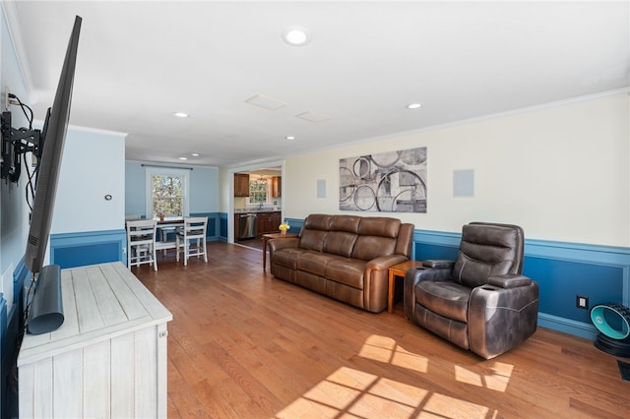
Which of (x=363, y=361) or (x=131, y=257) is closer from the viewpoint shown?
(x=363, y=361)

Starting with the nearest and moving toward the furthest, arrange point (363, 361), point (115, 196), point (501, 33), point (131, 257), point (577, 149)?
point (501, 33) → point (363, 361) → point (577, 149) → point (115, 196) → point (131, 257)

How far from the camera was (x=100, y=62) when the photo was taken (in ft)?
6.38

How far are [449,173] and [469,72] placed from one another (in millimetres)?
1647

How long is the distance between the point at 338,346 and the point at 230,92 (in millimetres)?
2438

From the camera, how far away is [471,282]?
9.27ft

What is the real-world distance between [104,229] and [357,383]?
12.5 feet

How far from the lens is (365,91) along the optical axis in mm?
2500

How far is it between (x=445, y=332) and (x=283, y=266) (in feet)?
8.07

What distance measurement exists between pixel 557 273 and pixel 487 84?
6.55 feet

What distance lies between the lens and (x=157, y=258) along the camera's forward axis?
616 centimetres

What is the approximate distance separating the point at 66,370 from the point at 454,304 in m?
2.51

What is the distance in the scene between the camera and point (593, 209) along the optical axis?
8.55ft

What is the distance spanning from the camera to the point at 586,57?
1.88 meters

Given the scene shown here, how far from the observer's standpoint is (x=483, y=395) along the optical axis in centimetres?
188

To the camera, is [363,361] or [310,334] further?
[310,334]

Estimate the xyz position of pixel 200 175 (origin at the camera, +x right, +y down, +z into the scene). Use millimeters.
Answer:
(-3255, -964, 8047)

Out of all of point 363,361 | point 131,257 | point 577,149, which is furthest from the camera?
point 131,257

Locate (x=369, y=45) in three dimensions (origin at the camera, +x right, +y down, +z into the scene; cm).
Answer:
(34, -101, 174)

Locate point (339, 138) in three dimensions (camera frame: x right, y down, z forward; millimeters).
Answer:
(370, -1096, 4352)

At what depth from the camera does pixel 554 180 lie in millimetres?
2793

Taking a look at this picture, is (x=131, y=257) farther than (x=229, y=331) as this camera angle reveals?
Yes

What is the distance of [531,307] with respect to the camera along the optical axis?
8.20 feet
